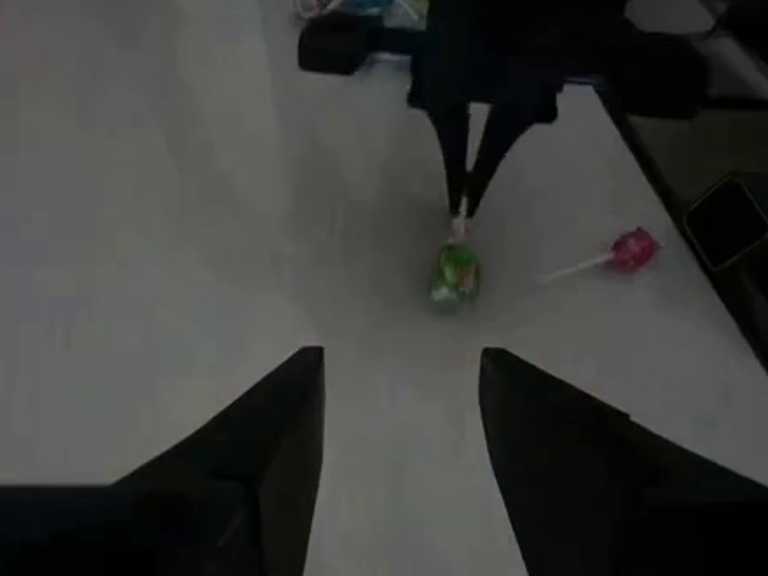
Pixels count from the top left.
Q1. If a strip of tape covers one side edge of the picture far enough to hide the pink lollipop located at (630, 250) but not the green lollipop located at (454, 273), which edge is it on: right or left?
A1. right

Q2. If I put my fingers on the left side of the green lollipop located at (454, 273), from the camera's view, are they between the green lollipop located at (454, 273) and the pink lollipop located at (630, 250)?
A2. no

